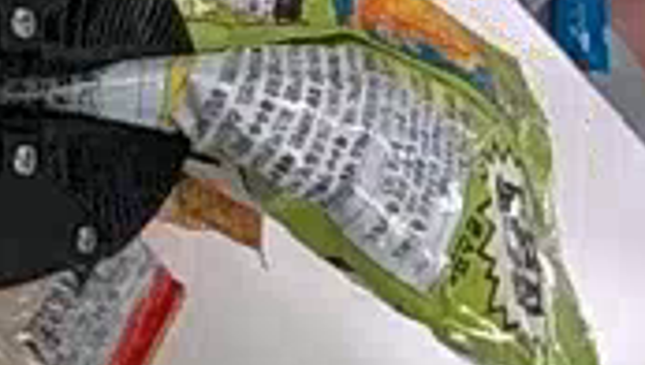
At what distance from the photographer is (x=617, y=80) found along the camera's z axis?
102.41 inches

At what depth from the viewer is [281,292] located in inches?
15.14

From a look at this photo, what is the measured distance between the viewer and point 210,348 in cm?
35.2

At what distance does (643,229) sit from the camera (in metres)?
0.696

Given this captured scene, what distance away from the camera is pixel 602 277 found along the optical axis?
621 millimetres

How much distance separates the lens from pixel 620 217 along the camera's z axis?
0.672 metres
